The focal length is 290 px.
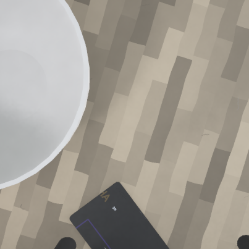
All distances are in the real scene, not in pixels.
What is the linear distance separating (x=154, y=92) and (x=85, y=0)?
97 mm

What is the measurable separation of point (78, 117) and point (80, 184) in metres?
0.087

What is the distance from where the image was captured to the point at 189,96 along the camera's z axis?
0.242 m

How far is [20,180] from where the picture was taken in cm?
18.4

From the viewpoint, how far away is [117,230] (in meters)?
0.246

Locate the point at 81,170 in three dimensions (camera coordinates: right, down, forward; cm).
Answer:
(-3.7, 4.0, 24.8)

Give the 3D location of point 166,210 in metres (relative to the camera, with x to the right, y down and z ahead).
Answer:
(0.036, 0.074, 0.244)

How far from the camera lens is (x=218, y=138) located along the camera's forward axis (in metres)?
0.241

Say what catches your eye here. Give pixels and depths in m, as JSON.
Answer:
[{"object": "bowl", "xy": [17, 73], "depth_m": 0.246}, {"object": "card", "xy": [123, 238], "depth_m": 0.246}]

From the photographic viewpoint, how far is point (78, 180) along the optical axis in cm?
24.8

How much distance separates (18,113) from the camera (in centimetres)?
24.6

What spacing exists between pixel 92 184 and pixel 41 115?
0.072 m

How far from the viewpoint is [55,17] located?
21.3 cm

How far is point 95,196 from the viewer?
247mm
